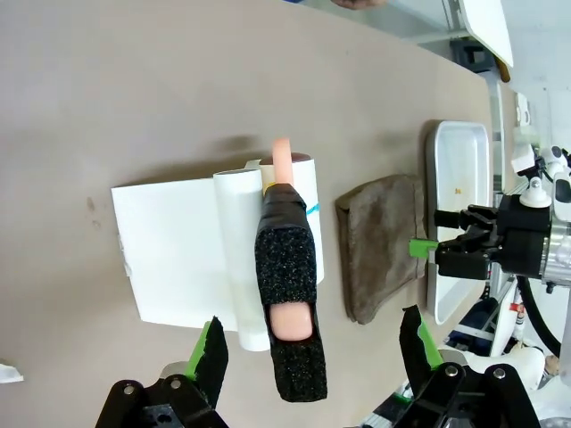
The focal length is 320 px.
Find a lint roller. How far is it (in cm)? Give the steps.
Position in the image: (285, 268)
Opposite edges: (256, 273), (316, 268)
Size in pixels = √((316 - 256)² + (273 - 268)²) = 60 px
Real size ≈ 2.1 cm
Depth = focal length × real size / size in pixels = 320 × 2.1 / 60 = 11.2 cm
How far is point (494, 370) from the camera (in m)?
0.080
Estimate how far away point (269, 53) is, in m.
0.271
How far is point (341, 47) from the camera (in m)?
0.327
